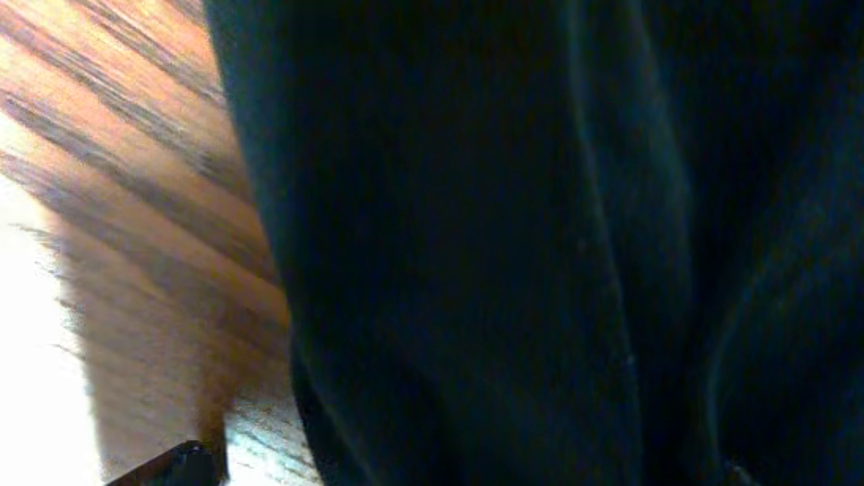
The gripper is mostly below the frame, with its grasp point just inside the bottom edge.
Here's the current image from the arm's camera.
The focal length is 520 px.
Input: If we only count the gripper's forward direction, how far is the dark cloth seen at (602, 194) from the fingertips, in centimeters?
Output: Looks like 2.0 cm.
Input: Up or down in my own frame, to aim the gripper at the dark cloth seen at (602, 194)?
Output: Go up.
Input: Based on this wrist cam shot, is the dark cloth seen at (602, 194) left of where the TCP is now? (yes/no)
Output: no
